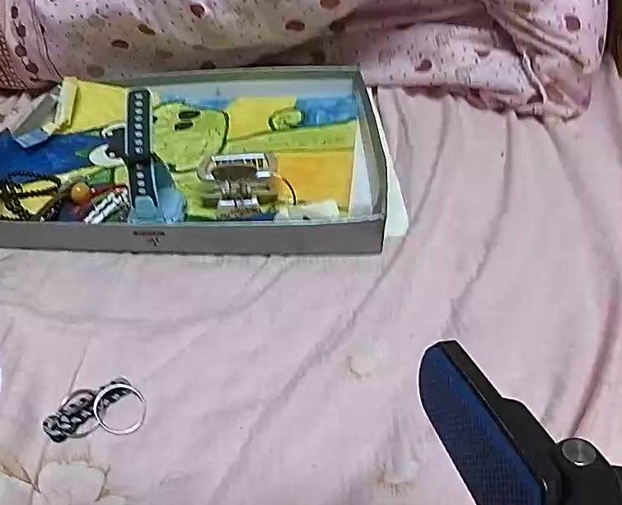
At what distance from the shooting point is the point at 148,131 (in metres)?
0.328

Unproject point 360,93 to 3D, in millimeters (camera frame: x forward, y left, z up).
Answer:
(490, -53, 157)

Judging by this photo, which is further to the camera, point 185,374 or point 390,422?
point 185,374

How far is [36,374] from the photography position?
27.1cm

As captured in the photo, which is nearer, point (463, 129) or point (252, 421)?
point (252, 421)

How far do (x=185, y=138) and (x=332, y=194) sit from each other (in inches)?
6.56

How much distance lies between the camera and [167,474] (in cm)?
23.1

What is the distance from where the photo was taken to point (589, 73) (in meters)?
0.430

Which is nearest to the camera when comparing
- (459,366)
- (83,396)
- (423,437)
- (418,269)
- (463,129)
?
(459,366)

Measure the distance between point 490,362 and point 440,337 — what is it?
34 mm

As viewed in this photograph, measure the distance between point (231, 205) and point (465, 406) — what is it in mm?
300

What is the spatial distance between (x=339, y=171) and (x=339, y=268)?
116 millimetres

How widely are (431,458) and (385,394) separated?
4.6cm

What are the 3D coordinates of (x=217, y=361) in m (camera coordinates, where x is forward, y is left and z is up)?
(0.285, 0.053, -0.063)

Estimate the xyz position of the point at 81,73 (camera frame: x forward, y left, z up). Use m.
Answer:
(0.518, 0.263, 0.207)

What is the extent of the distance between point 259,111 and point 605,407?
1.347ft

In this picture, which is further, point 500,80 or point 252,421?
point 500,80

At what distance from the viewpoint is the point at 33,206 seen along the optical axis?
396mm

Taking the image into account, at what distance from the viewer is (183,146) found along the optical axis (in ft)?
1.512

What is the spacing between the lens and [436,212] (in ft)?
1.212

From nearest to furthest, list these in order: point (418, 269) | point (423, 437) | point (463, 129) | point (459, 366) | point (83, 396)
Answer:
point (459, 366) < point (423, 437) < point (83, 396) < point (418, 269) < point (463, 129)

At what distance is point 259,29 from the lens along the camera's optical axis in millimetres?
477

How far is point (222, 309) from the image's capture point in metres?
0.315
